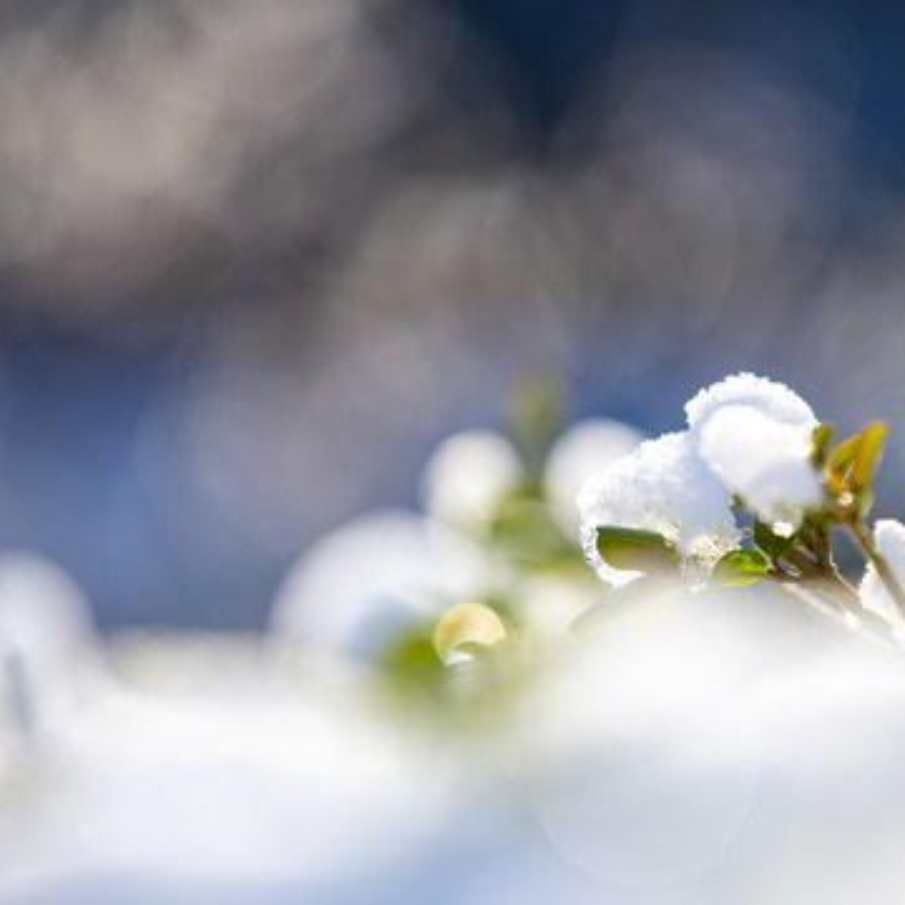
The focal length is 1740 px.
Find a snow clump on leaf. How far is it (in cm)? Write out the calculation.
Pixel: (659, 506)
Opposite edges: (579, 493), (732, 519)
Apparent span = sqrt((732 - 579)**2 + (519 - 493)**2) = 155 px
Actual span ~ 2.5 cm
Depth = focal length * actual span / apparent span = 1740 * 2.5 / 155 = 28.1 cm
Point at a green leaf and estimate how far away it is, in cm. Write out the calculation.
Pixel: (634, 549)
Opposite edges: (599, 541), (674, 559)
Apparent span = sqrt((674 - 599)**2 + (559 - 541)**2) = 77 px
Actual span ~ 1.2 cm
Depth = focal length * actual span / apparent span = 1740 * 1.2 / 77 = 27.1 cm
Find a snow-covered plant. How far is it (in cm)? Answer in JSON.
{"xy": [775, 511], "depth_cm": 27.1}
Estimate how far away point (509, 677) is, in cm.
33.5
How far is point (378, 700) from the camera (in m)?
0.37
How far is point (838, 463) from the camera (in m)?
0.29
